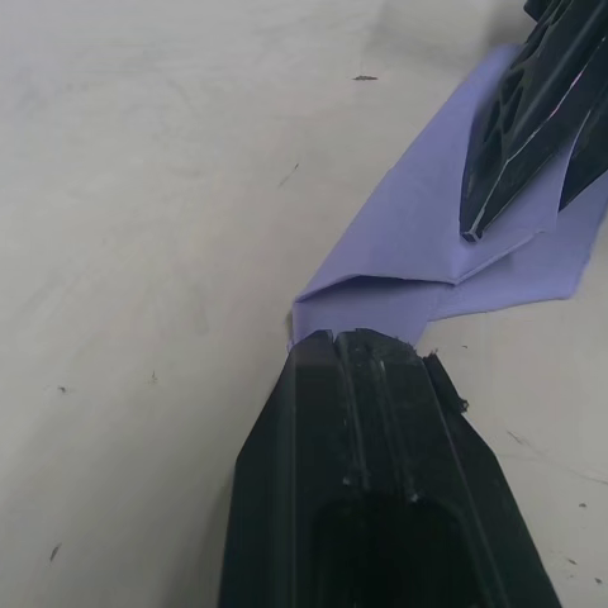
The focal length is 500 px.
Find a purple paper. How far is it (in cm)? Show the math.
Pixel: (402, 269)
Endpoints: (385, 177), (535, 300)
Span in pixels = √((535 − 385)² + (300 − 177)²) = 194 px
Real span ≈ 4.5 cm
Depth = focal length × real span ÷ span in pixels = 500 × 4.5 ÷ 194 = 11.6 cm
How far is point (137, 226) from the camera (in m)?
0.116
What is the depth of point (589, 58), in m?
0.098
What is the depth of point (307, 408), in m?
0.063
